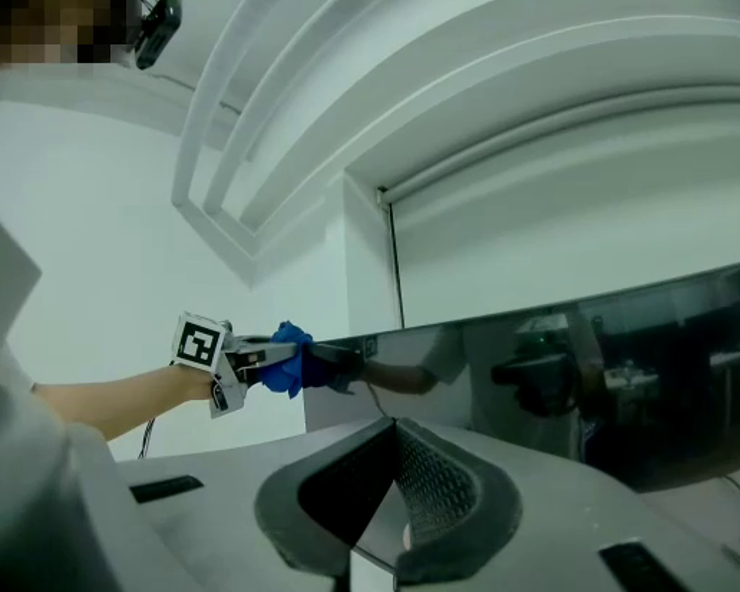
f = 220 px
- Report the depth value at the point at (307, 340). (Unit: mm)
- 387 mm
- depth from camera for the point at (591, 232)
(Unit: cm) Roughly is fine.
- 36 cm
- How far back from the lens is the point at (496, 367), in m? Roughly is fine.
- 0.16 m
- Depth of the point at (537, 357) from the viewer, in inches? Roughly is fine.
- 5 in
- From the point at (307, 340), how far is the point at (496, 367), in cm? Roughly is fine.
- 32 cm
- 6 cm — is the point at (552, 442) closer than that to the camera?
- no
